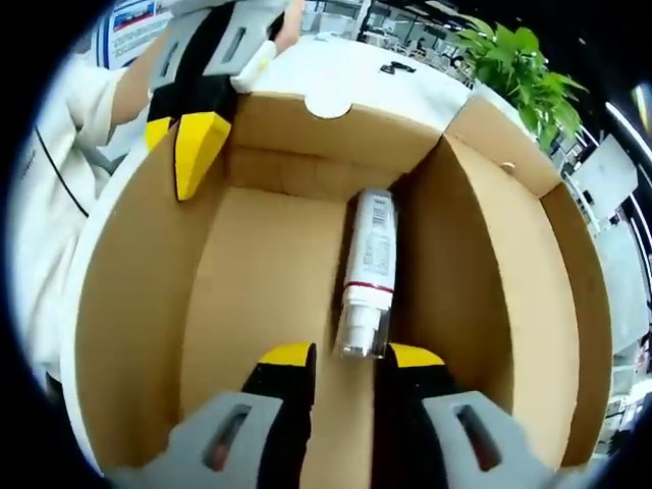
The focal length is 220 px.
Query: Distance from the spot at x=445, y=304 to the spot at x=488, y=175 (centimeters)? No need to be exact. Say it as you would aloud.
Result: nine centimetres
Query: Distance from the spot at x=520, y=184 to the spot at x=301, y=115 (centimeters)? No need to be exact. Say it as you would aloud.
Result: nineteen centimetres
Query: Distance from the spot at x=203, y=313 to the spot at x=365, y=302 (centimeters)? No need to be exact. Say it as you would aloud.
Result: ten centimetres
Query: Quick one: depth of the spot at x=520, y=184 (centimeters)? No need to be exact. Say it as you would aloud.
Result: fourteen centimetres
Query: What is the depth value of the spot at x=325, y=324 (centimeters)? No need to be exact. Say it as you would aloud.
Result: thirteen centimetres
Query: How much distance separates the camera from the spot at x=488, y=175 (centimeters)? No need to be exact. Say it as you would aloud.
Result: eleven centimetres
